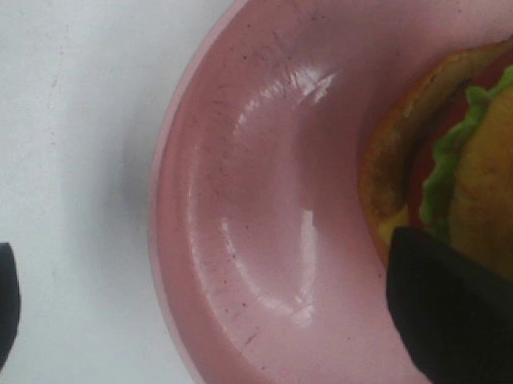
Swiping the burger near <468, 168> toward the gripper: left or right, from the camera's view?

Left.

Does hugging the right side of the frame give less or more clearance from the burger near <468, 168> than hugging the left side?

Less.

